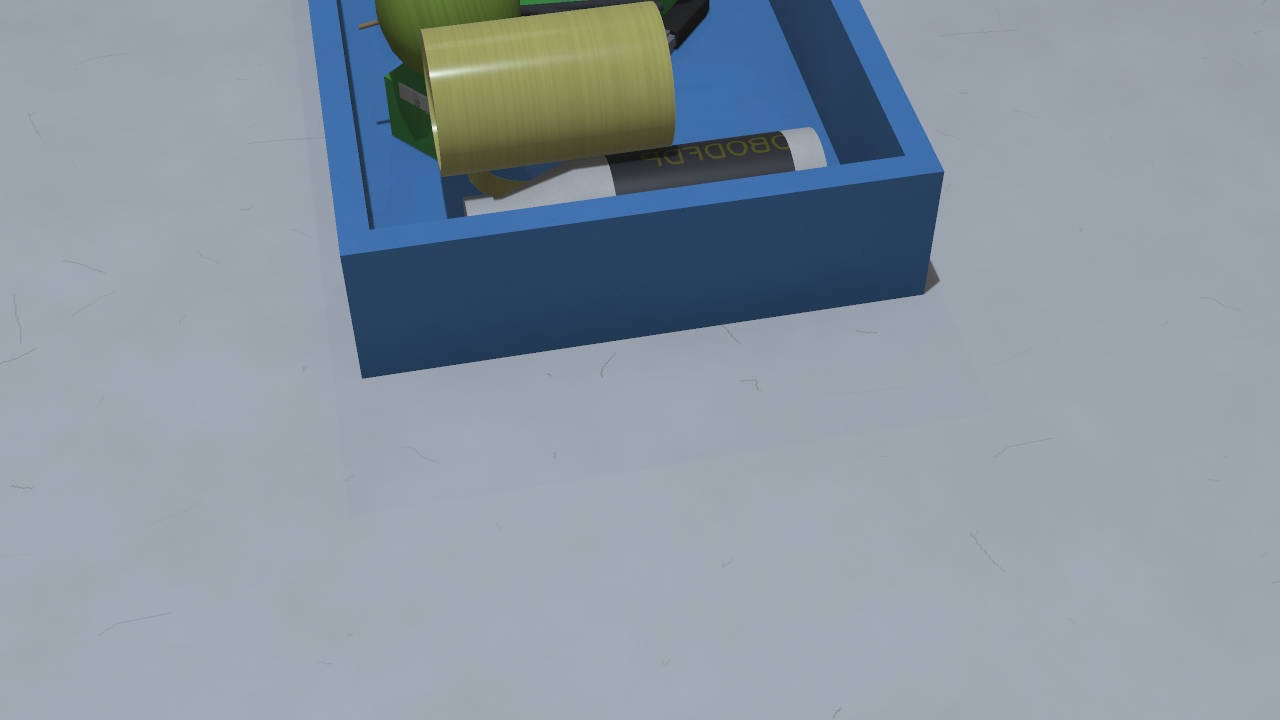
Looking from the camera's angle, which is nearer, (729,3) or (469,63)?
(469,63)

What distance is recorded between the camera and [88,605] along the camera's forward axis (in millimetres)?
678

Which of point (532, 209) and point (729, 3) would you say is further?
point (729, 3)

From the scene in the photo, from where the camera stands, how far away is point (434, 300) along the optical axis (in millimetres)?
734

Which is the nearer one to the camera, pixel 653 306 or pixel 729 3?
pixel 653 306

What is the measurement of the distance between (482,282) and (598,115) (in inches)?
3.58

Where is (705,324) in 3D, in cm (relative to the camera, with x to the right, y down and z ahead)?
(3.0, -1.6, 78.0)

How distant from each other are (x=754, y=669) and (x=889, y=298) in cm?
21.2

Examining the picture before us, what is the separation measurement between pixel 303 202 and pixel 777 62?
26.1 cm

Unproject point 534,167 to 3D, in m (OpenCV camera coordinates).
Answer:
(-0.052, -0.096, 0.852)

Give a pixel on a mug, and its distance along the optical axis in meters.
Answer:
(547,90), 0.743 meters

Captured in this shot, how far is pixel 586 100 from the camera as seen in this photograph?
747mm

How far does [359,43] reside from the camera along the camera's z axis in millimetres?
922

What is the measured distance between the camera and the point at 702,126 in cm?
87.4

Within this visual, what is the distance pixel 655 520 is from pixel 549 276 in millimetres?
116

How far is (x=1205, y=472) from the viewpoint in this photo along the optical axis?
723 mm

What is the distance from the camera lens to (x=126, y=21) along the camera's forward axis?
0.941 m

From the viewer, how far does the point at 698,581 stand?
685 millimetres
